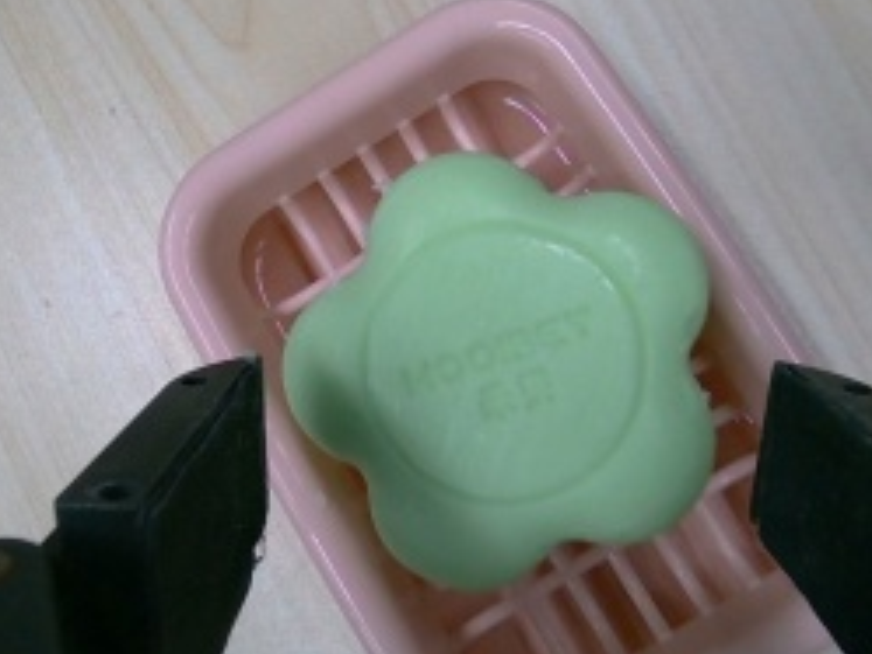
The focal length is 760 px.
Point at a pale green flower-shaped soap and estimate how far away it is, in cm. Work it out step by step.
Location: (485, 372)
Edge pixels: (488, 160), (506, 583)
Size in the image = √((506 - 488)² + (583 - 160)²) = 423 px
True size ≈ 6.1 cm
Depth = focal length × true size / size in the image = 760 × 6.1 / 423 = 11.0 cm
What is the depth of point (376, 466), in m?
0.108
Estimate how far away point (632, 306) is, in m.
0.105
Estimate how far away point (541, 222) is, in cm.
10.7
